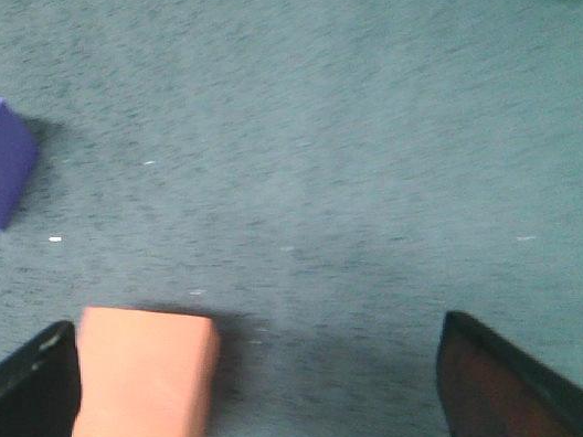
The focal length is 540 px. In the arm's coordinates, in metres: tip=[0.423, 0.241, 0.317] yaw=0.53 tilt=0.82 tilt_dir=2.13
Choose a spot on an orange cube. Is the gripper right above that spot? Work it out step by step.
Orange cube: pixel (146, 362)
Where the gripper would land: (283, 430)
Error right in the image ≈ -0.061 m
Error up in the image ≈ 0.024 m
Image right, in the arm's axes = (cos(yaw), sin(yaw)) = (cos(0.53), sin(0.53)) = (0.863, 0.506)
Image up, in the arm's axes = (-sin(yaw), cos(yaw)) = (-0.506, 0.863)
Move = error right × image right + error up × image up = -0.061 × (0.863, 0.506) + 0.024 × (-0.506, 0.863) = (-0.065, -0.010) m
New position = tip + move = (0.423, 0.241) + (-0.065, -0.010) = (0.358, 0.231) m
Distance to move = √((-0.065)² + (-0.010)²) = 0.066 m
Lined up (within 0.02 m)? 0.066 ≥ 0.02, so no
